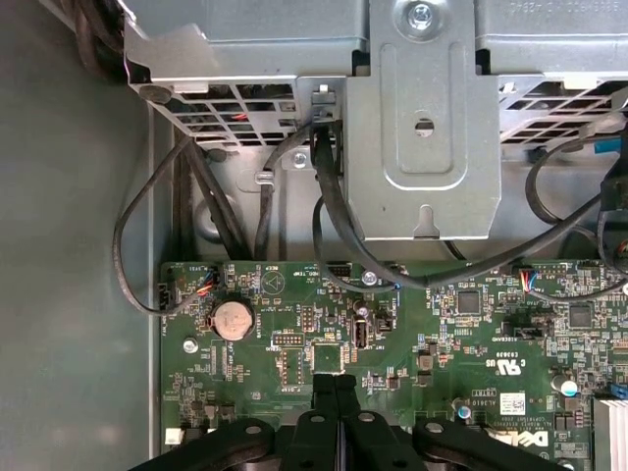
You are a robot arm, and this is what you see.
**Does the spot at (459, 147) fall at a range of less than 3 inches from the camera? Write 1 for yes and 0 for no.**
0

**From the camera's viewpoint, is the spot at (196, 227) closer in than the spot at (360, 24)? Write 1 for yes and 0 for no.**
0

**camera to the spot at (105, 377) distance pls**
6.3 inches

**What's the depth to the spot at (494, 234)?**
8.5 inches

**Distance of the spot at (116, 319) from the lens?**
6.6 inches

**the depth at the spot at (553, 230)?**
7.3 inches

